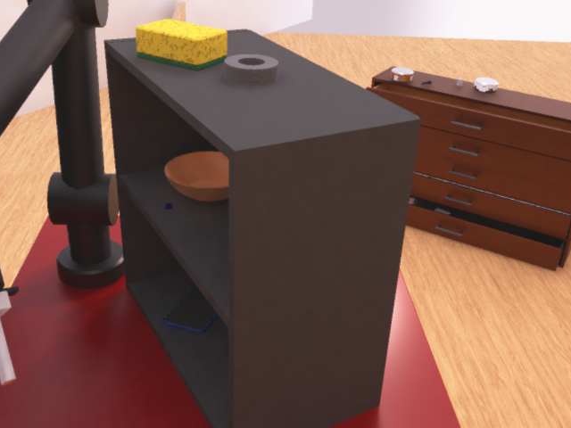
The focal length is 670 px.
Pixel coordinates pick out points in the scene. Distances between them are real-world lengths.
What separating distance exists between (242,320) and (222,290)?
6.5 centimetres

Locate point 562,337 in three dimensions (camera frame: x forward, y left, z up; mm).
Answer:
(2067, -871, -389)

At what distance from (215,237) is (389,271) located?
226 mm

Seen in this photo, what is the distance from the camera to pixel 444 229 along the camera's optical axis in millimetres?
2513

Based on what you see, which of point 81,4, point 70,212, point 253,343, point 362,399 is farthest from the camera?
point 70,212

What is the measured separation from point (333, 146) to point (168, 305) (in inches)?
19.79

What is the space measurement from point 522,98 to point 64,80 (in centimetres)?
185.0

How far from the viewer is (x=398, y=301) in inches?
43.35

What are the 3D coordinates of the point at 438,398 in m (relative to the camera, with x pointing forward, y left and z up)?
(0.907, -0.210, -0.253)

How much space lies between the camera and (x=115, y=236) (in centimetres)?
124.9

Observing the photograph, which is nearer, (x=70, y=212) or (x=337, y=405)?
(x=337, y=405)

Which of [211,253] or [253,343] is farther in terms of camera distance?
[211,253]

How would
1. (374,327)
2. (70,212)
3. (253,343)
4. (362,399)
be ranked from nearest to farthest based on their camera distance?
(253,343) < (374,327) < (362,399) < (70,212)

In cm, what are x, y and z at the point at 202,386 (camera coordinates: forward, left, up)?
(89.3, 11.1, -23.1)

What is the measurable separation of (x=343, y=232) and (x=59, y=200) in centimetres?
52.4

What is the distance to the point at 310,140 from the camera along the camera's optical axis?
63.6 centimetres

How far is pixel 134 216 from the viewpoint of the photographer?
41.04 inches

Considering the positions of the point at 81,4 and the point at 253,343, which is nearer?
the point at 253,343

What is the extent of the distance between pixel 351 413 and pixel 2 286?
1.489 ft

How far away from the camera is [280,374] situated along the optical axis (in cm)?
76.3

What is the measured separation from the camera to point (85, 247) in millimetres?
1084

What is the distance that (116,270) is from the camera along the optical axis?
111.0 cm

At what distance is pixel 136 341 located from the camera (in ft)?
3.243
